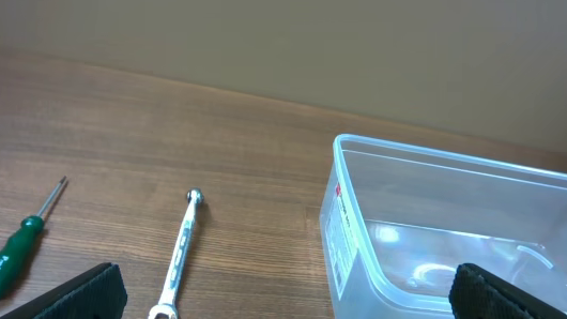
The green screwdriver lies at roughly 237 millimetres from the camera.
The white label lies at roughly 276 millimetres from the camera.
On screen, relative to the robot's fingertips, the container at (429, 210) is higher.
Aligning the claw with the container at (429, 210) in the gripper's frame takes 152 millimetres to the right and 148 millimetres down.
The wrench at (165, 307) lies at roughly 247 millimetres from the camera.
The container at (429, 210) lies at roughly 381 millimetres from the camera.
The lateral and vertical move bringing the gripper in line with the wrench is 89 millimetres to the left and 133 millimetres down.
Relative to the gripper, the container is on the right.
